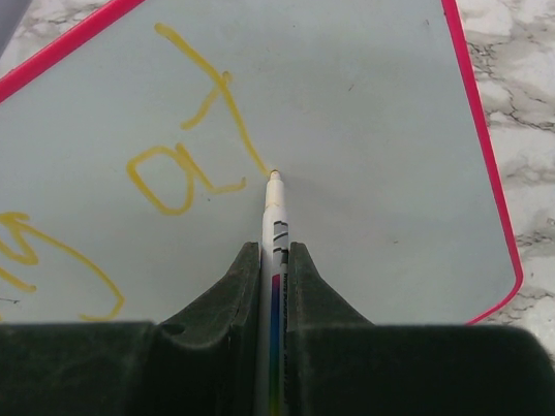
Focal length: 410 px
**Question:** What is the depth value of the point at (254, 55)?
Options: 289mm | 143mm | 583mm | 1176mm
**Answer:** 143mm

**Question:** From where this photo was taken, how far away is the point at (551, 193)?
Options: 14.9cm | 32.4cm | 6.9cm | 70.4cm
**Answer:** 32.4cm

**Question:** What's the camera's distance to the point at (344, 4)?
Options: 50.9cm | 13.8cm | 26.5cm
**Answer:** 13.8cm

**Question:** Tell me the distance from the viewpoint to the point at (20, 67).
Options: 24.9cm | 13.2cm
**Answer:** 13.2cm

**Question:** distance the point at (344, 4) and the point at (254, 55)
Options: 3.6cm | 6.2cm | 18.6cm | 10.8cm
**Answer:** 3.6cm

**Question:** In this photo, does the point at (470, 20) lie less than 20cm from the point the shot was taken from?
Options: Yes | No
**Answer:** No

